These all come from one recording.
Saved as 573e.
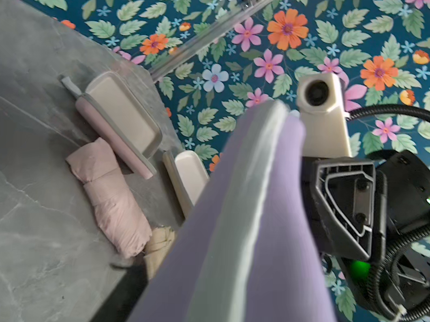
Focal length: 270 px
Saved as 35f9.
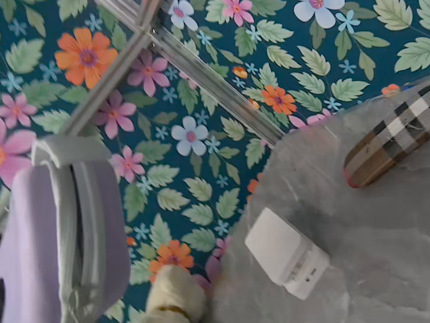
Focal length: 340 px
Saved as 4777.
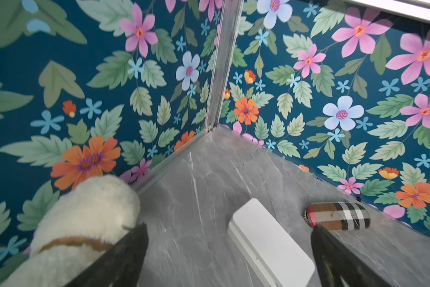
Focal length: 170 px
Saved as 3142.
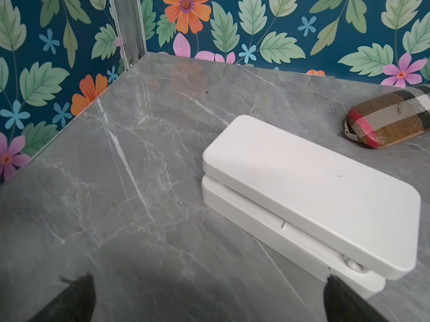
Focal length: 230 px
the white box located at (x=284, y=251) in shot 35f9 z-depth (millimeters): 442
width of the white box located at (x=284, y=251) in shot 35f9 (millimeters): 69
